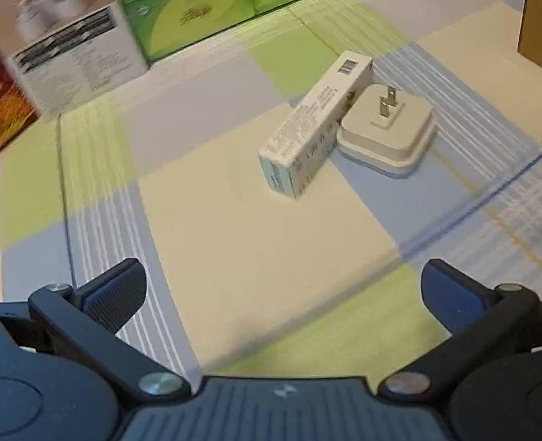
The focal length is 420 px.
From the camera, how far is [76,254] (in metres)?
0.307

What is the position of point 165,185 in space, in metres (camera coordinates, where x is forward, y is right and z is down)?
(0.328, -0.083, -0.026)

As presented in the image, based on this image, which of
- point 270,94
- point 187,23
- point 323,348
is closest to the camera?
point 323,348

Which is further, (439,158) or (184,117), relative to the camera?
(184,117)

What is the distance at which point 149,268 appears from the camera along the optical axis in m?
0.290

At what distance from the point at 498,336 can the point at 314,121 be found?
0.751ft

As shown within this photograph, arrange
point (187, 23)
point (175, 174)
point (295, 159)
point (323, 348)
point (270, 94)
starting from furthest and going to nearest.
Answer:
point (187, 23)
point (270, 94)
point (175, 174)
point (295, 159)
point (323, 348)

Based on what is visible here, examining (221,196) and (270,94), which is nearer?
(221,196)

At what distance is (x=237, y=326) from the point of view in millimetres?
257

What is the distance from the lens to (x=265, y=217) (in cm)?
29.6

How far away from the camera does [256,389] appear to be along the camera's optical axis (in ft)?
0.210

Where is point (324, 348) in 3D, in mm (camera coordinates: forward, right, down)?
(240, 31, 76)

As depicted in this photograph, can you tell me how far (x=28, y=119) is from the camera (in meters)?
0.401

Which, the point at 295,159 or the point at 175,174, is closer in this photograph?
the point at 295,159

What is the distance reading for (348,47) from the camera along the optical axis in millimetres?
379

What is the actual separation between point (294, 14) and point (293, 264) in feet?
0.978

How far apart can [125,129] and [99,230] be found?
4.33 inches

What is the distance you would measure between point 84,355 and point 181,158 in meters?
0.282

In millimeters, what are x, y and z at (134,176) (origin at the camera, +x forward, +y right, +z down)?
(339, -114, -35)

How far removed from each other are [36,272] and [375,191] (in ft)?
0.885

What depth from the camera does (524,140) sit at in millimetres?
284

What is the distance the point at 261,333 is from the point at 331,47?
278 mm

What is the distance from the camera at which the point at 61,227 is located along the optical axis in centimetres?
32.4
